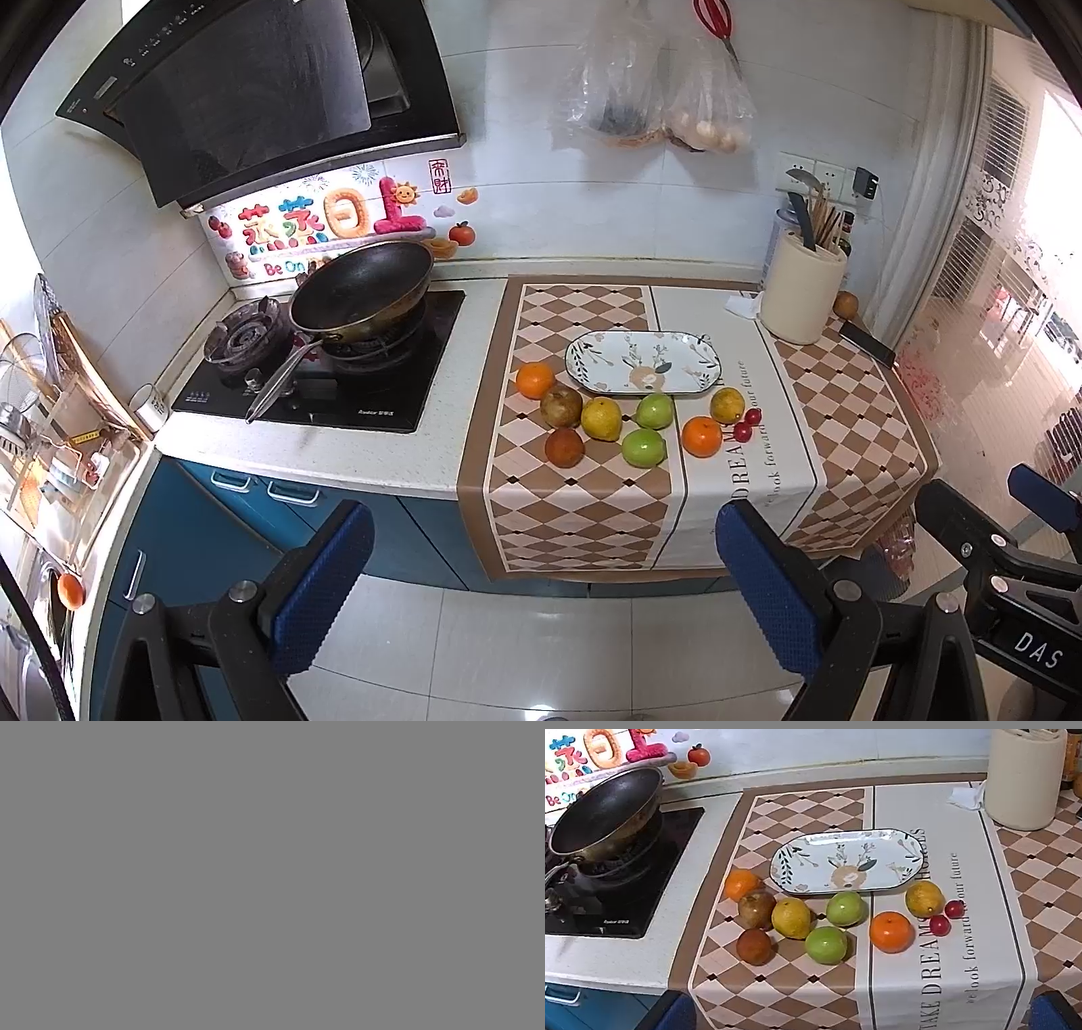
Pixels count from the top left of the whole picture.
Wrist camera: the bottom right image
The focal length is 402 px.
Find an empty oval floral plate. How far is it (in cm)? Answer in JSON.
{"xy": [845, 860], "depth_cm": 74.8}
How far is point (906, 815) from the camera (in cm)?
84.1
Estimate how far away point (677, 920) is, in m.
0.692
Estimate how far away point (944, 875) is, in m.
0.705
